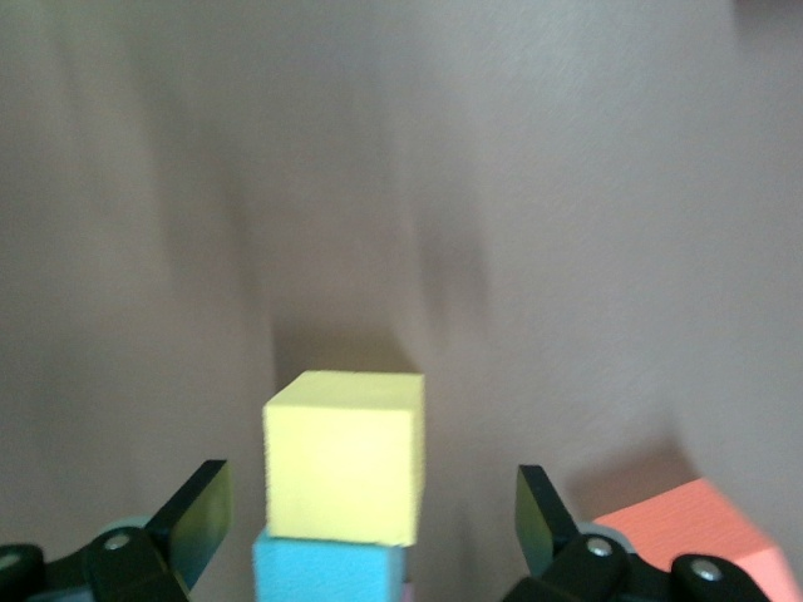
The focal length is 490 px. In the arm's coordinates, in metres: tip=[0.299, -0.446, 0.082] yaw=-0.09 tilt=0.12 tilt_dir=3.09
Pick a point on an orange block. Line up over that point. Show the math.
Orange block: pixel (690, 519)
Going straight down, the gripper lands at: (389, 452)
Error right in the image: about 0.131 m
Error up in the image: about -0.042 m
Image right, in the arm's axes = (cos(yaw), sin(yaw)) = (cos(-0.09), sin(-0.09)) = (0.996, -0.090)
Image up, in the arm's axes = (-sin(yaw), cos(yaw)) = (0.090, 0.996)
Move = error right * image right + error up * image up = 0.131 * (0.996, -0.090) + (-0.042) * (0.090, 0.996) = (0.127, -0.054) m
Target = tip + move = (0.299, -0.446) + (0.127, -0.054) = (0.426, -0.500) m
Distance to move = sqrt(0.127^2 + (-0.054)^2) = 0.138 m
Lined up before the move (within 0.02 m)? 0.138 >= 0.02, so no
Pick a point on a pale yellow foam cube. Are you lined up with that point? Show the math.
Pale yellow foam cube: pixel (344, 432)
Going straight down, the gripper lands at: (389, 452)
Error right in the image: about -0.019 m
Error up in the image: about 0.008 m
Image right, in the arm's axes = (cos(yaw), sin(yaw)) = (cos(-0.09), sin(-0.09)) = (0.996, -0.090)
Image up, in the arm's axes = (-sin(yaw), cos(yaw)) = (0.090, 0.996)
Move = error right * image right + error up * image up = -0.019 * (0.996, -0.090) + 0.008 * (0.090, 0.996) = (-0.018, 0.010) m
Target = tip + move = (0.299, -0.446) + (-0.018, 0.010) = (0.281, -0.436) m
Distance to move = sqrt((-0.018)^2 + 0.010^2) = 0.021 m
Lined up (within 0.02 m)? 0.021 >= 0.02, so no
